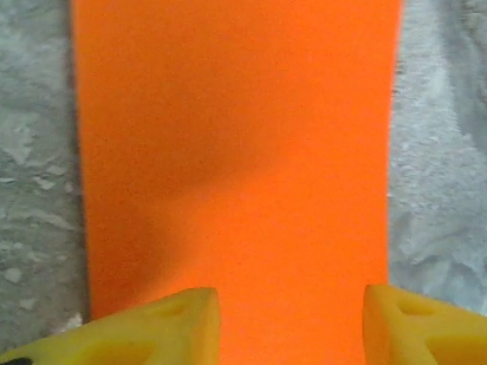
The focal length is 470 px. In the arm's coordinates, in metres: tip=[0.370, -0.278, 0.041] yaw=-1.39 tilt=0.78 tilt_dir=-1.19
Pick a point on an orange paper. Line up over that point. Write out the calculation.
Orange paper: pixel (235, 37)
Going straight down, the gripper lands at: (214, 262)
Gap right in the picture ≈ 0.008 m
Gap up in the picture ≈ 0.052 m
Picture right, in the arm's axes = (cos(yaw), sin(yaw)) = (cos(-1.39), sin(-1.39)) = (0.180, -0.984)
Picture up, in the arm's axes = (-sin(yaw), cos(yaw)) = (0.984, 0.180)
Move = gap right * picture right + gap up * picture up = 0.008 * (0.180, -0.984) + 0.052 * (0.984, 0.180) = (0.053, 0.001) m
Target = tip + move = (0.370, -0.278) + (0.053, 0.001) = (0.423, -0.277) m
Length of the move = sqrt(0.053^2 + 0.001^2) = 0.053 m
Lined up before the move (within 0.02 m)? 0.053 >= 0.02, so no
